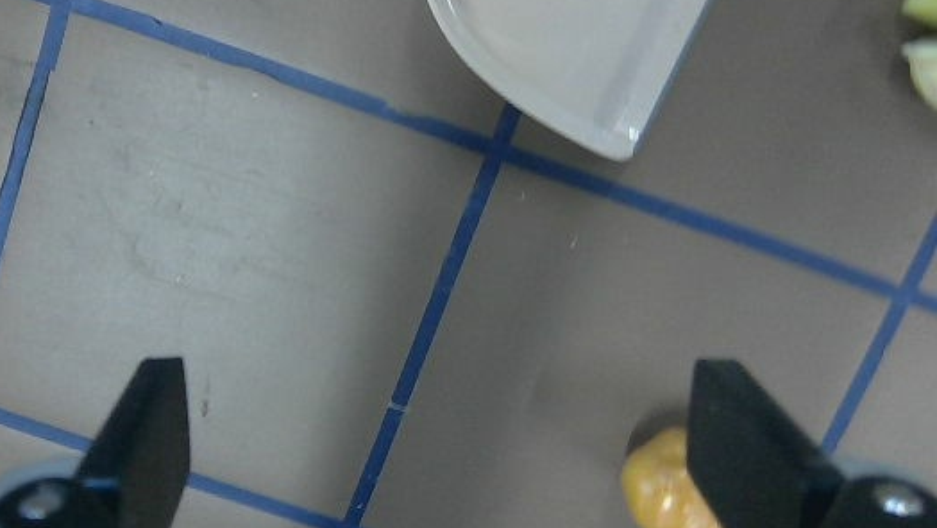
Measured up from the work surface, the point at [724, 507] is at 0.319 meters.
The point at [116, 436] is 0.327 meters above the work surface.
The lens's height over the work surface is 0.434 meters.
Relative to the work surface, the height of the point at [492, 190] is 0.000 meters.
